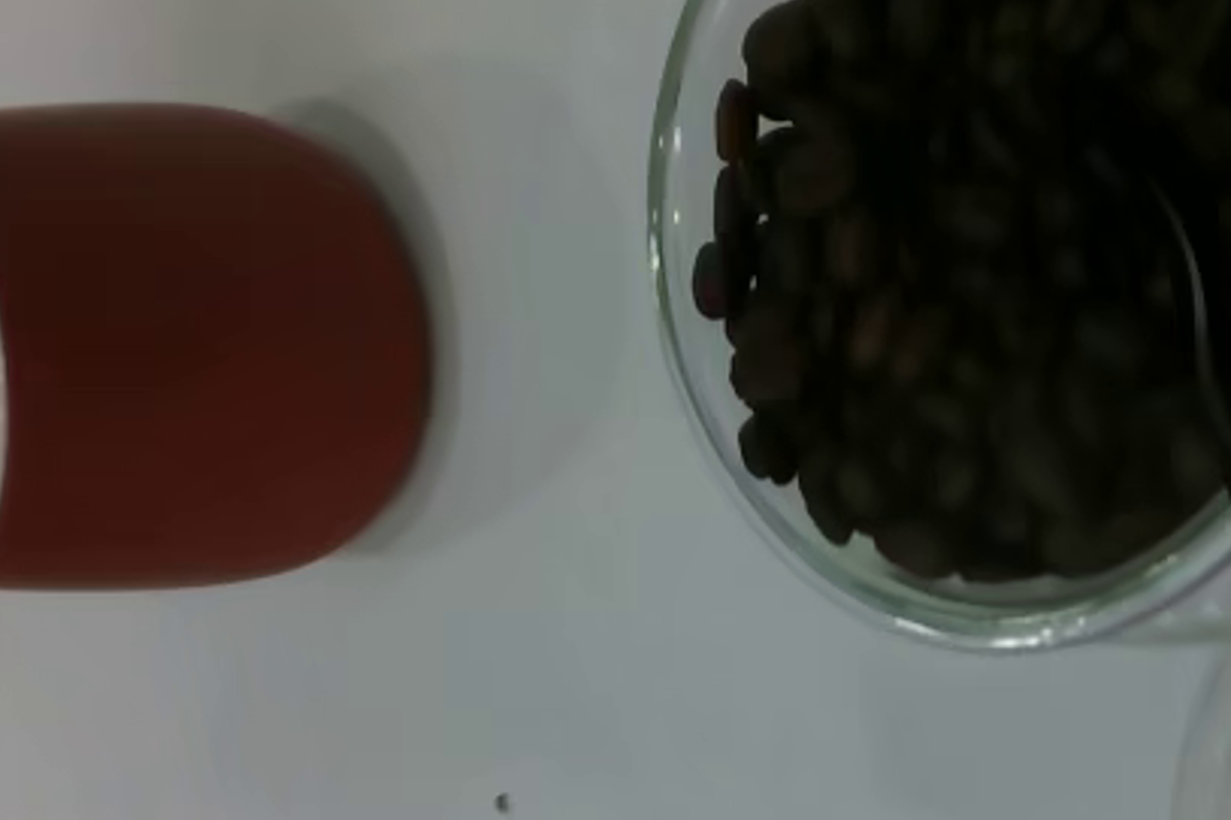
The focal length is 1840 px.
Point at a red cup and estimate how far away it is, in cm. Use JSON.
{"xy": [125, 328], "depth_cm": 31.4}
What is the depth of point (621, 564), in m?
0.338
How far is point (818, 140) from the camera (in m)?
0.200
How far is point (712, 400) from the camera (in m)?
0.214
